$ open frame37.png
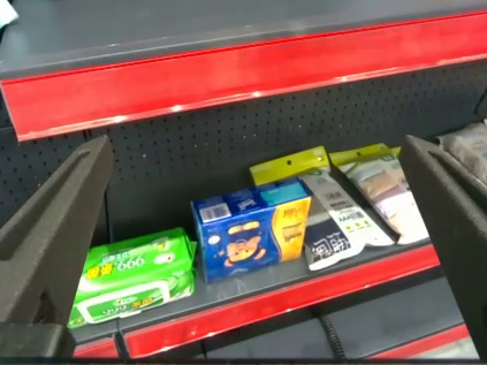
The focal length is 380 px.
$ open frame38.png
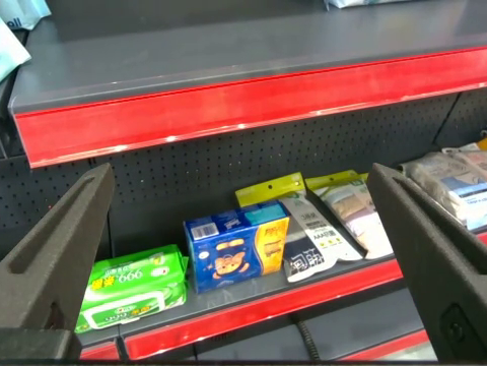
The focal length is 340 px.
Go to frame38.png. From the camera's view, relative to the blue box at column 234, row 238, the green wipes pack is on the left.
